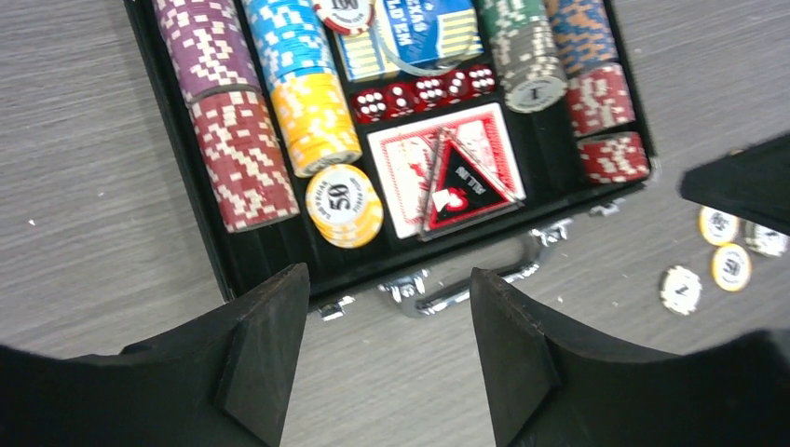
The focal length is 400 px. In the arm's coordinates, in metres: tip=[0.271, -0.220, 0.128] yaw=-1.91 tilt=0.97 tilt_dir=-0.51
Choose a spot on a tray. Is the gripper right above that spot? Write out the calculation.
Tray: at (251, 255)
Going straight down, the gripper lands at: (354, 267)
Gap right in the image ≈ -0.056 m
Gap up in the image ≈ 0.007 m
Image right, in the arm's axes = (cos(yaw), sin(yaw)) = (cos(-1.91), sin(-1.91)) = (-0.333, -0.943)
Image up, in the arm's axes = (-sin(yaw), cos(yaw)) = (0.943, -0.333)
Move = gap right × image right + gap up × image up = -0.056 × (-0.333, -0.943) + 0.007 × (0.943, -0.333) = (0.025, 0.050) m
Target = tip + move = (0.271, -0.220) + (0.025, 0.050) = (0.296, -0.170) m
Distance to move = √(0.025² + 0.050²) = 0.056 m
Lined up (within 0.02 m)? 0.056 ≥ 0.02, so no
